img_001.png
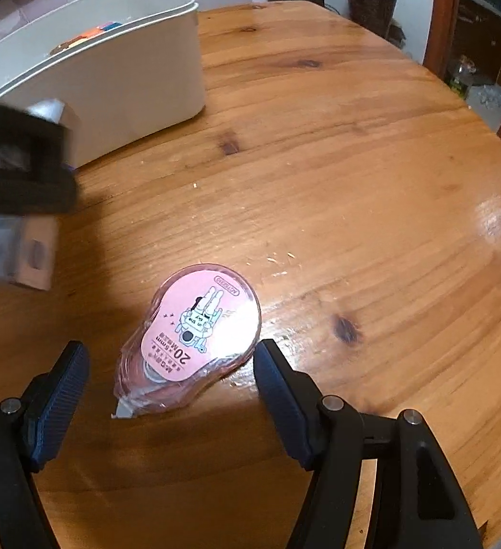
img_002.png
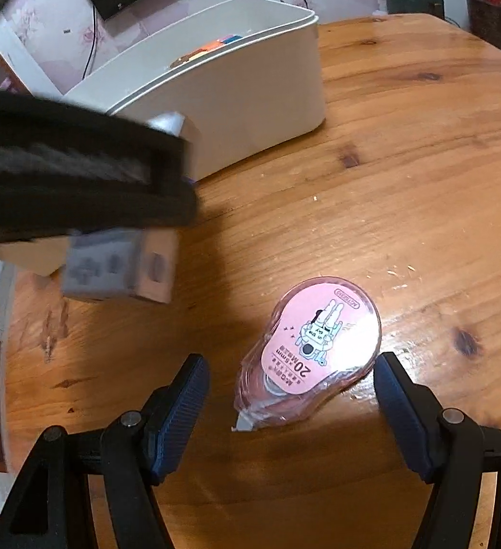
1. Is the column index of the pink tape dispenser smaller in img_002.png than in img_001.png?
no
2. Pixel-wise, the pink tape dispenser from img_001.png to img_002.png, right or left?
right
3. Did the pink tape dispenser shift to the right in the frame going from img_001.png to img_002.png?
yes
